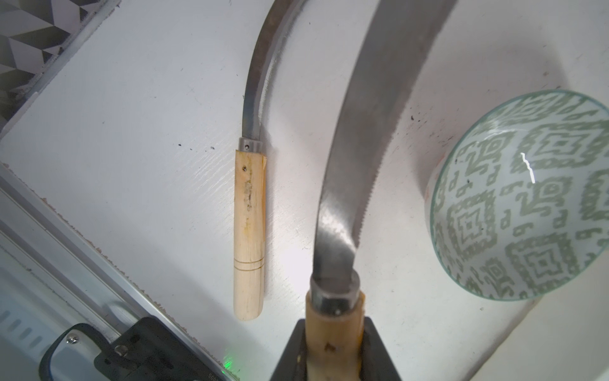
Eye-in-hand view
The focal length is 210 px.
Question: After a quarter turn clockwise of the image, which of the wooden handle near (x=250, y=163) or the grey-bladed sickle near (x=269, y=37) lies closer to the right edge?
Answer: The grey-bladed sickle.

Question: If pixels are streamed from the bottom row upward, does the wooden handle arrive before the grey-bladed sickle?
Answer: Yes.

